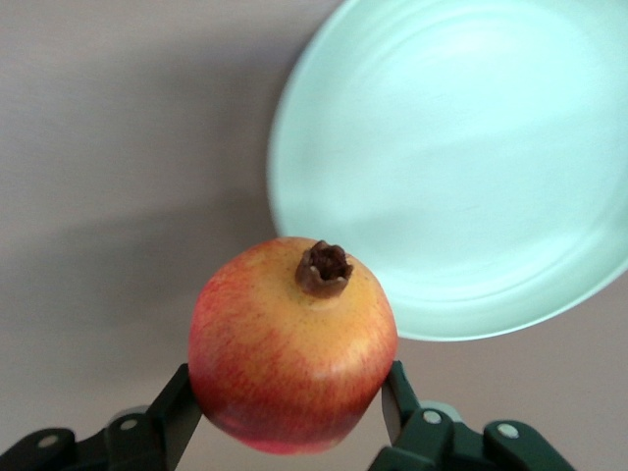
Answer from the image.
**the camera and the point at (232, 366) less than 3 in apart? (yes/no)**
no

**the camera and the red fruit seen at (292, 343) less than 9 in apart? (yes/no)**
yes

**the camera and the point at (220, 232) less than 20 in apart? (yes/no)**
yes

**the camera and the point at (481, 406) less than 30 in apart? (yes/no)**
yes

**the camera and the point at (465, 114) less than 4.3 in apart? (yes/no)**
no

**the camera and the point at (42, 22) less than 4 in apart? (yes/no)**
no

